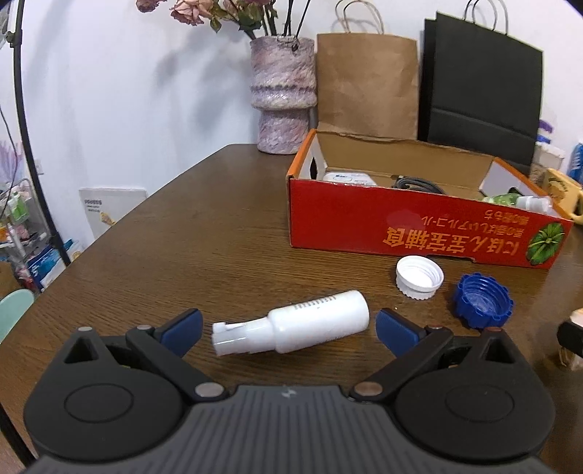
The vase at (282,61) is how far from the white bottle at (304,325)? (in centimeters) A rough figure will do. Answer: Looks like 44 cm.
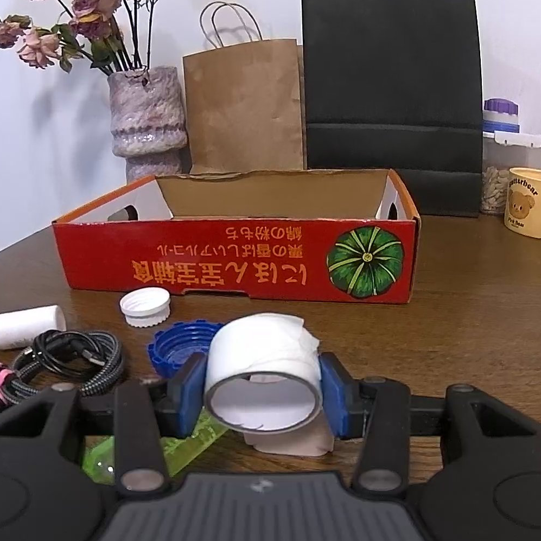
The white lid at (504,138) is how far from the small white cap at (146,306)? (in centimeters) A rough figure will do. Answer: Looks like 49 cm.
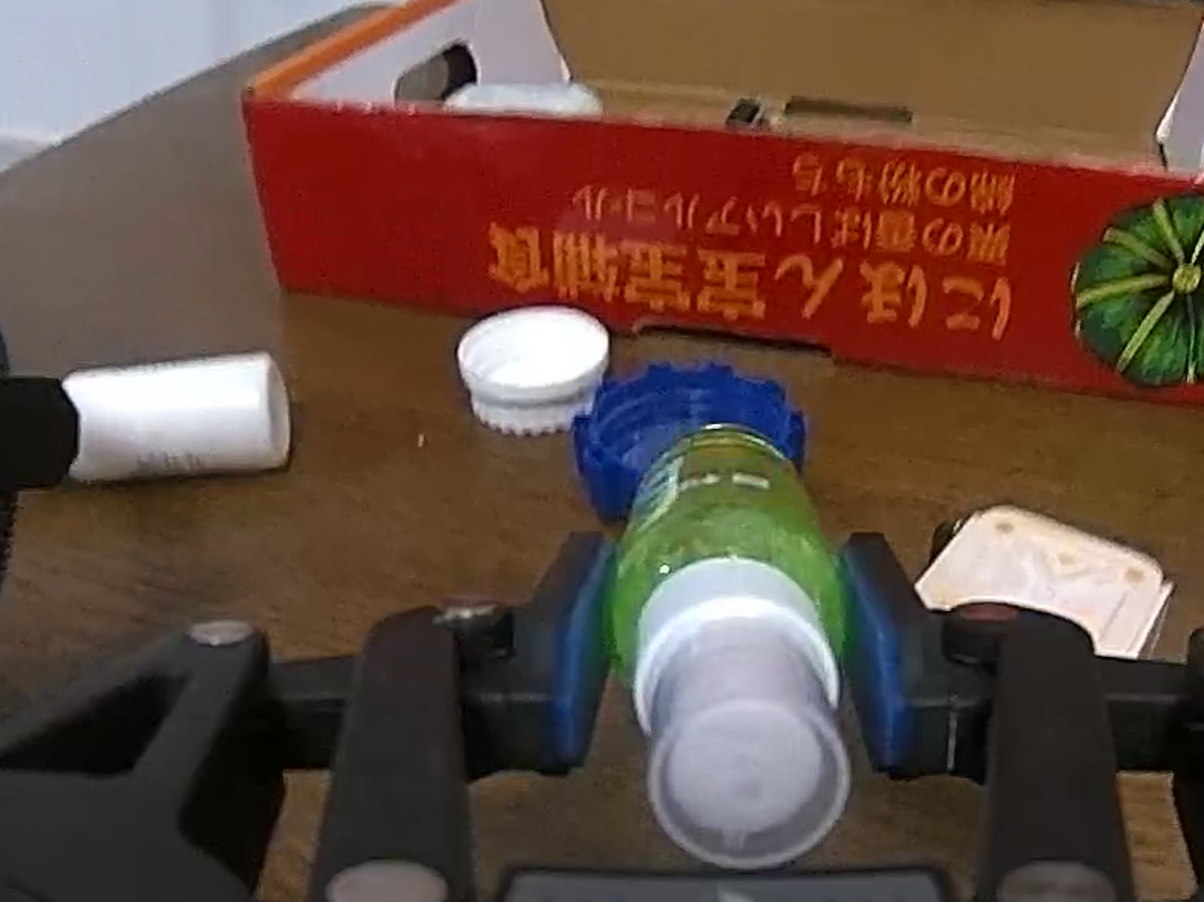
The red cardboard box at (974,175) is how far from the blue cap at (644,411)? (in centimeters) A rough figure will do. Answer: Looks like 10 cm.
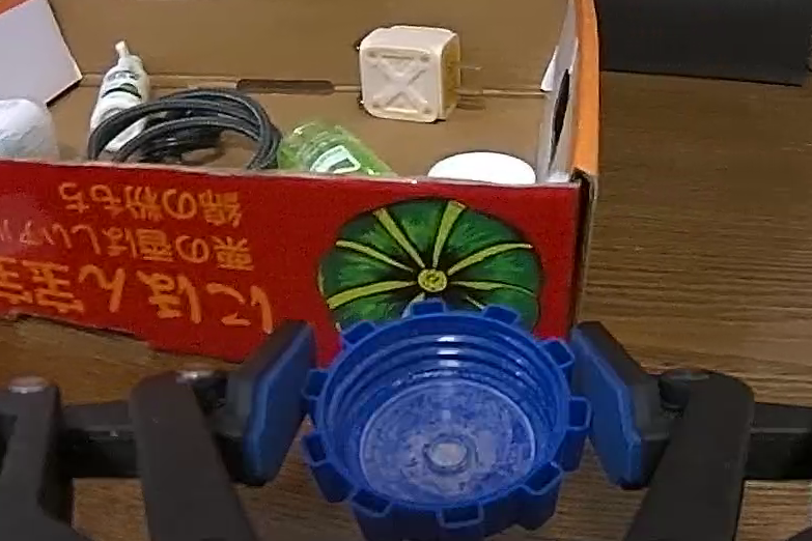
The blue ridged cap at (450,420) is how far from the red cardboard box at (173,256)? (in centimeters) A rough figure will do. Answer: Looks like 11 cm.
